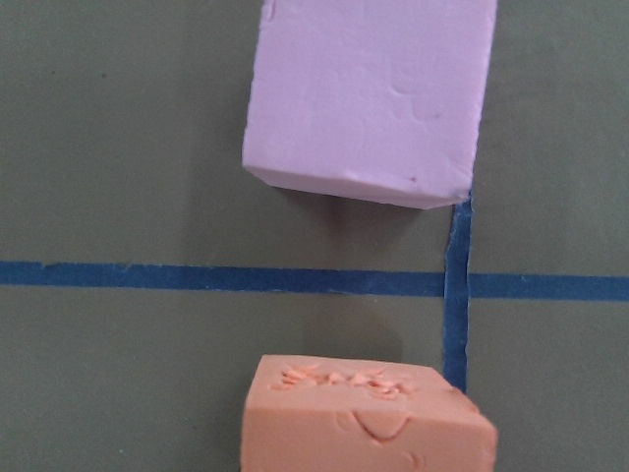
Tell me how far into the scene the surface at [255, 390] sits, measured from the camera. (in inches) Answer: 5.0
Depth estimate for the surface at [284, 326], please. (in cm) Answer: 18.3
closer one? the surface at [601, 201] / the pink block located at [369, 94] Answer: pink block located at [369, 94]
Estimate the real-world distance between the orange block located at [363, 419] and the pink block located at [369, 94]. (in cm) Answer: 8.5
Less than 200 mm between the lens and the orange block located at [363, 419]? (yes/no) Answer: Yes.
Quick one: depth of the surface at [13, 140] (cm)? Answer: 18.4
